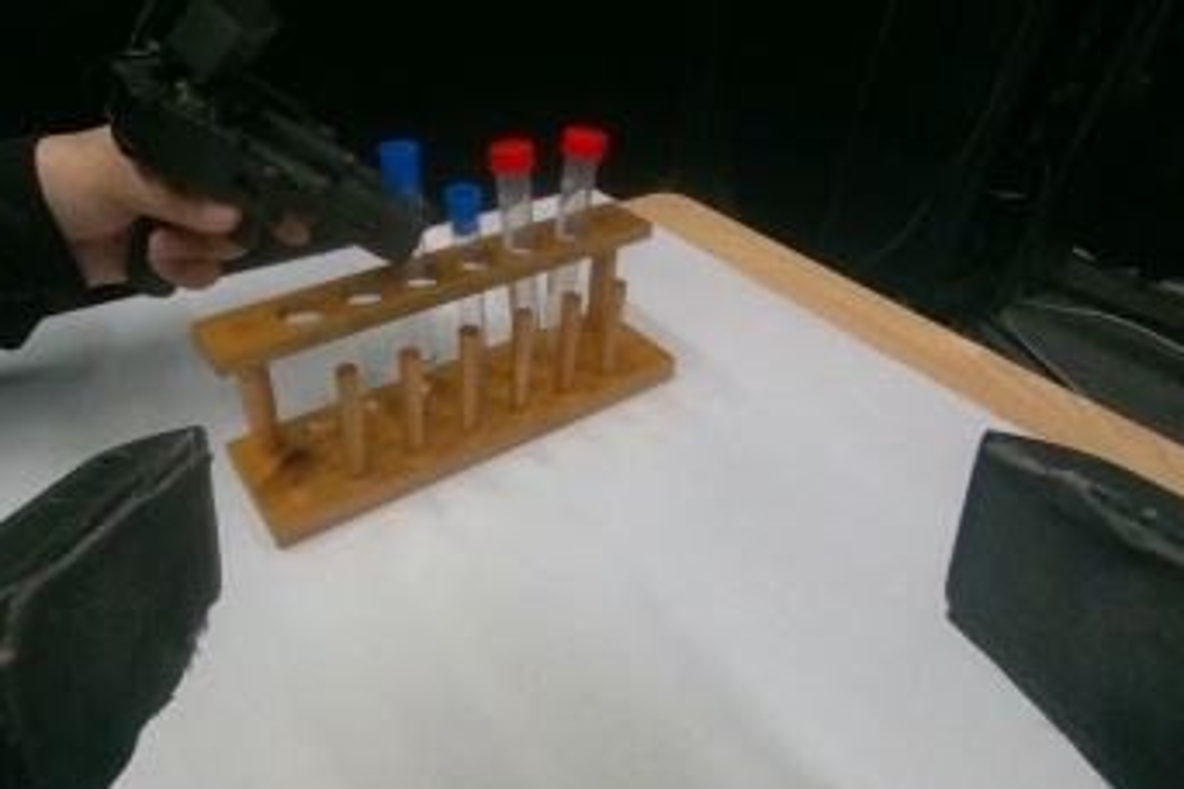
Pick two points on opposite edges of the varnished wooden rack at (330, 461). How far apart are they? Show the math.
True span ≈ 19.5 cm
Edges: (251, 430), (620, 321)
Span in pixels = √((620 - 251)² + (430 - 321)²) = 385 px
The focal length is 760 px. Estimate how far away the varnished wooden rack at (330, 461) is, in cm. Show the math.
Depth = focal length · true span / span in pixels = 760 · 19.5 / 385 = 38.5 cm
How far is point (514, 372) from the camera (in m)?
0.38
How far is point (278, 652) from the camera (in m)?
0.29
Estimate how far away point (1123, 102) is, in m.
1.20
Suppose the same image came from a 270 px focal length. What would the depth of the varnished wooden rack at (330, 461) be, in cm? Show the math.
Depth = focal length · true span / span in pixels = 270 · 19.5 / 385 = 13.7 cm
